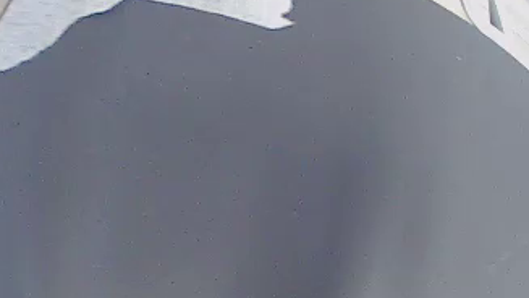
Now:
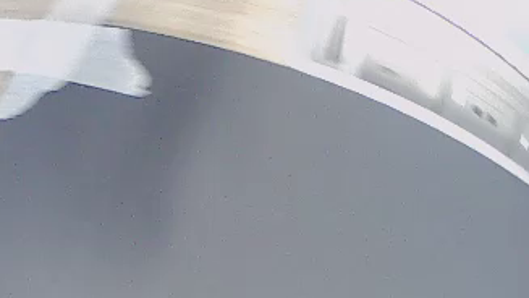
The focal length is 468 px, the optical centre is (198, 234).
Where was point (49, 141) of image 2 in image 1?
[101, 106]
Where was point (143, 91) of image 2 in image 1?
[280, 20]
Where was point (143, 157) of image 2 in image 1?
[303, 141]
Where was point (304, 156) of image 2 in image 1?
[510, 152]
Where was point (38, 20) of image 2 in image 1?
out of view
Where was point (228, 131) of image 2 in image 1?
[428, 104]
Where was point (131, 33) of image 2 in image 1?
out of view
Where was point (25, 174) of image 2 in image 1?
[53, 174]
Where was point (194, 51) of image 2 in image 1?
out of view
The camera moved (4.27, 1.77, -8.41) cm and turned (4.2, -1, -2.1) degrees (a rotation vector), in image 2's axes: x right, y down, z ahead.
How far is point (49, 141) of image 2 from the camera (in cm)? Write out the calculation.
In image 1: (101, 106)
Lens distortion: too large to triangulate
Depth by eye: about 17.1 cm
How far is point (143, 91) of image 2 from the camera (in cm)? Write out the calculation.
In image 1: (280, 20)
Lens distortion: too large to triangulate
Depth by eye: about 17.3 cm
